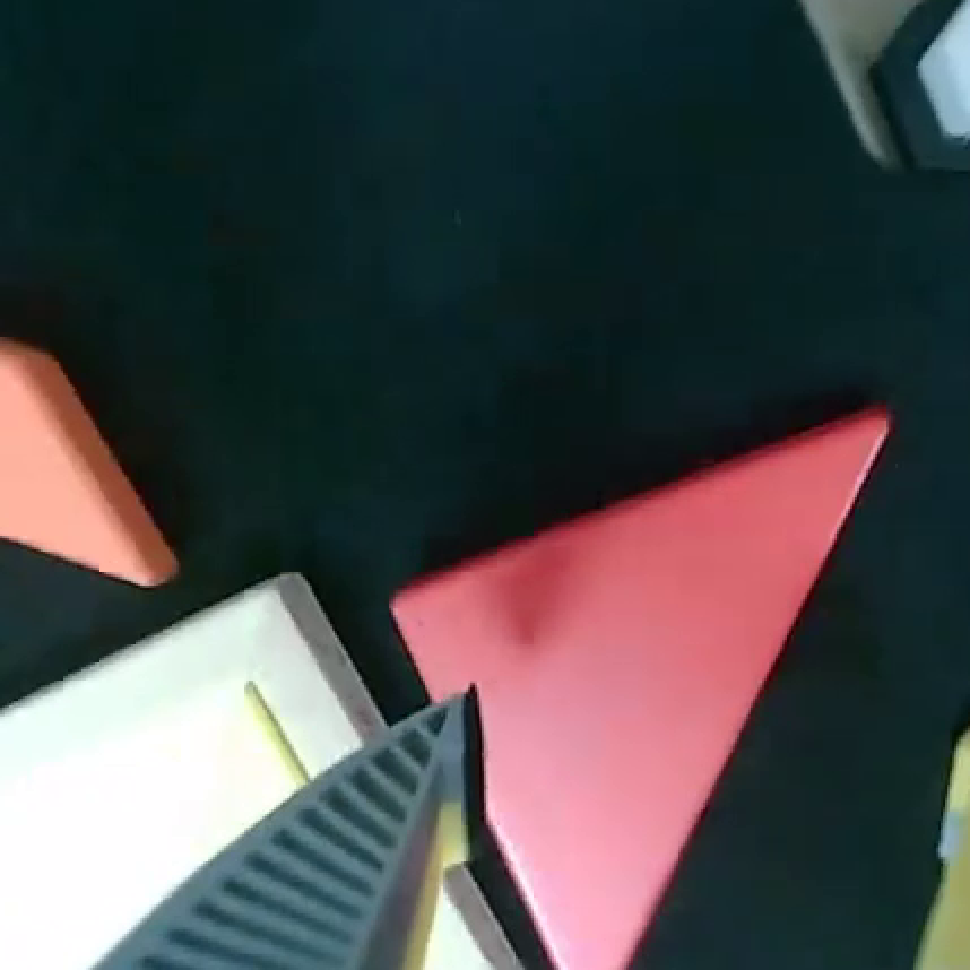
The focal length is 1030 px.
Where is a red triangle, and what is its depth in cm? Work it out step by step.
Position in the image: (618, 636)
Opposite edges: (438, 574), (743, 723)
Apparent span = sqrt((743 - 438)^2 + (723 - 574)^2) = 339 px
Physical span: about 4.8 cm
Depth = focal length * physical span / apparent span = 1030 * 4.8 / 339 = 14.6 cm
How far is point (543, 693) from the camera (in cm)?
14.8
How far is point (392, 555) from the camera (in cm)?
14.5
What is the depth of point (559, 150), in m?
0.122
